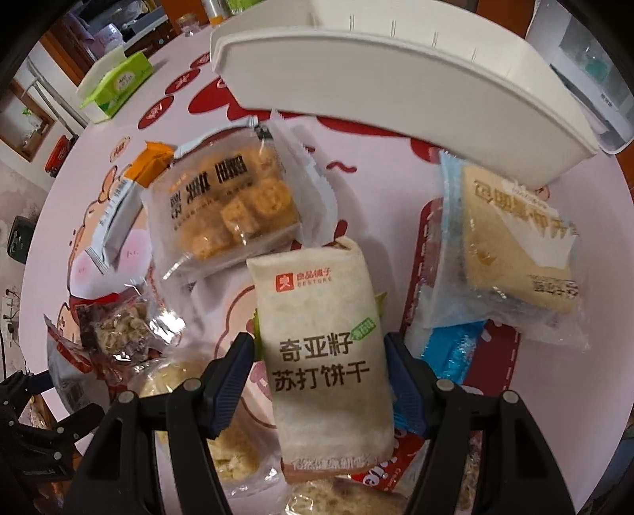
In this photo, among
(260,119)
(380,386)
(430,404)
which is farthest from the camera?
(260,119)

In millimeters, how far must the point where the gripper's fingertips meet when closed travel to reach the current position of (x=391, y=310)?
45

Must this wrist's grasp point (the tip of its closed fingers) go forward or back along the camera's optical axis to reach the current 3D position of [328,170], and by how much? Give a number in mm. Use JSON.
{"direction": "forward", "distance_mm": 31}

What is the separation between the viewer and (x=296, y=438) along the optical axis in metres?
0.099

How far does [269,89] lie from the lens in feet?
0.488

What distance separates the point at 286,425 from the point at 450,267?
0.120m

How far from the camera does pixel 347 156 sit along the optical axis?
0.532 feet

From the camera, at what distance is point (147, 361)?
123 mm

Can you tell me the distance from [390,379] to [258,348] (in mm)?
64

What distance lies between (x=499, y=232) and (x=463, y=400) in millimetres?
105

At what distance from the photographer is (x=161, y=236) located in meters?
0.123

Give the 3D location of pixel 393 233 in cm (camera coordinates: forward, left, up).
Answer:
(14.6, -4.8, 2.5)

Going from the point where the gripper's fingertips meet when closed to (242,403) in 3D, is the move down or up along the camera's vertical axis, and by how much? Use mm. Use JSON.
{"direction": "down", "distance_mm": 45}

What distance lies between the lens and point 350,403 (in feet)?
0.322

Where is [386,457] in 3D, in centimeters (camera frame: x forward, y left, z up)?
(9.0, -3.4, -9.1)

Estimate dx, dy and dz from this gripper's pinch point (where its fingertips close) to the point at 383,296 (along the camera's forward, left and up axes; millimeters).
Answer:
(4, -36, 23)

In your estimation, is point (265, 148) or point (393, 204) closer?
point (265, 148)

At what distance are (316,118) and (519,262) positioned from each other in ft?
0.604

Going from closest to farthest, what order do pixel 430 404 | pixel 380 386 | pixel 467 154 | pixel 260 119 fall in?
pixel 430 404 → pixel 380 386 → pixel 467 154 → pixel 260 119

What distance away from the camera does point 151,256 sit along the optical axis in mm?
159

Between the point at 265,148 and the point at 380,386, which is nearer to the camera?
the point at 380,386

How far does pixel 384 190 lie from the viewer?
154 mm

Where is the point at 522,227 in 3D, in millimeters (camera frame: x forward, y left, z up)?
(112, -131, 29)

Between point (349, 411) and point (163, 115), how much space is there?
343 mm

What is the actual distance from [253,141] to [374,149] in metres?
0.091

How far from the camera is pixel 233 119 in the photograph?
0.183 metres

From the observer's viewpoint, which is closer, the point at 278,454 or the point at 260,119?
the point at 278,454
